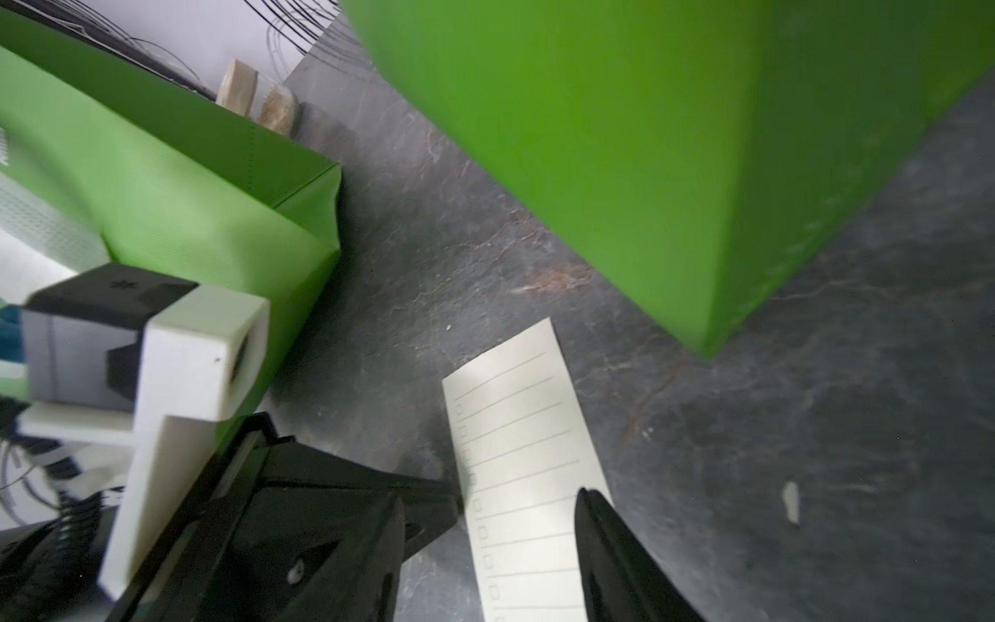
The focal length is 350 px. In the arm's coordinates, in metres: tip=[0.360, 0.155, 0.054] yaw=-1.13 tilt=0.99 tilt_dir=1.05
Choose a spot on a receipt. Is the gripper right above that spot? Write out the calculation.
Receipt: at (516, 457)
Going straight down, the gripper lands at: (569, 486)
Offset right in the picture ~ -0.024 m
Offset up in the picture ~ 0.008 m
Picture right, in the arm's axes = (cos(yaw), sin(yaw)) = (cos(-1.13), sin(-1.13)) = (0.427, -0.904)
Picture up, in the arm's axes = (-sin(yaw), cos(yaw)) = (0.904, 0.427)
Move = offset right * picture right + offset up * picture up = -0.024 * (0.427, -0.904) + 0.008 * (0.904, 0.427) = (-0.003, 0.025) m
Target = tip + move = (0.360, 0.155) + (-0.003, 0.025) = (0.357, 0.180) m
Length of the move = sqrt((-0.003)**2 + 0.025**2) = 0.025 m
Lined up (within 0.02 m)? 0.025 >= 0.02, so no
